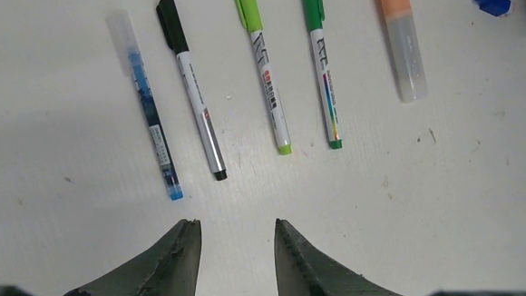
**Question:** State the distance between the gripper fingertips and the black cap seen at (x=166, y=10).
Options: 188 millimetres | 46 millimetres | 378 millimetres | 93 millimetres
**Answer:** 188 millimetres

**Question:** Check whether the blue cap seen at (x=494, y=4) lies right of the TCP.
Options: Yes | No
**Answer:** Yes

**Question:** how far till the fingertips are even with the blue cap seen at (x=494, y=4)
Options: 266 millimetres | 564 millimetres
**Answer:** 266 millimetres

